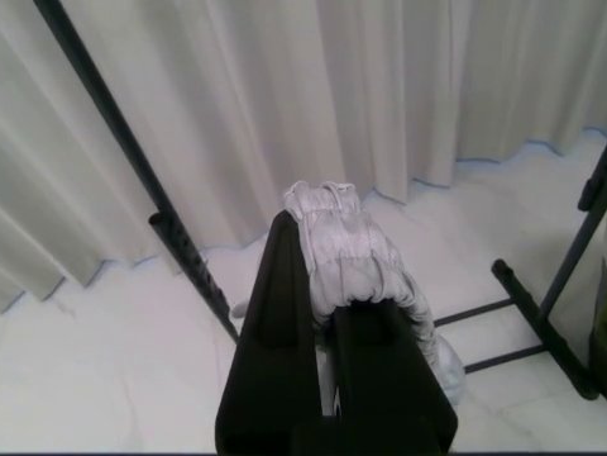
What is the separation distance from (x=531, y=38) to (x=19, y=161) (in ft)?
4.835

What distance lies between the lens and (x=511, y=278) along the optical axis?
119.6 centimetres

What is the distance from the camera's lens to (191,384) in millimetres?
1166

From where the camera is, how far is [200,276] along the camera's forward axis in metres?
0.677

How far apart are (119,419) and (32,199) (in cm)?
70.2

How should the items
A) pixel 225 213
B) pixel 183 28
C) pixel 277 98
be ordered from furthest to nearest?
1. pixel 225 213
2. pixel 277 98
3. pixel 183 28

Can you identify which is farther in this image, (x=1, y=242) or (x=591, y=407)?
(x=1, y=242)

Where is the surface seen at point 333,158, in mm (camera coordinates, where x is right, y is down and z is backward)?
(89, -220, -1327)

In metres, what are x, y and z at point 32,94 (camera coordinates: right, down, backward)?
(-0.668, -0.329, -0.953)

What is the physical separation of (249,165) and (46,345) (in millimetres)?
921

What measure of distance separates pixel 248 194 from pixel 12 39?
76.6cm

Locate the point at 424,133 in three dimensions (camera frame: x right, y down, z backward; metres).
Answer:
(0.378, -0.300, -1.343)

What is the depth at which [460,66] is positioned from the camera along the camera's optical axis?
115.5 cm

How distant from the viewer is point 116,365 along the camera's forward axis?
48.72 inches

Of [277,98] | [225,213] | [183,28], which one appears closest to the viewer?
[183,28]

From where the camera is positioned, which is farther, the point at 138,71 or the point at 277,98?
the point at 277,98

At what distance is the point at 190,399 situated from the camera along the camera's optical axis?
113.9 cm

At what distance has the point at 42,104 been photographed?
98.1cm

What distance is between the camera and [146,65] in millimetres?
984

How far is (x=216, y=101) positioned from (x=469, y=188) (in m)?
0.917

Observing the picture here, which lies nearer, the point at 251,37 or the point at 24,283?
the point at 251,37

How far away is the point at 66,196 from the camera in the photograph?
3.876 ft

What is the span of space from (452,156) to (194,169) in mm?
830
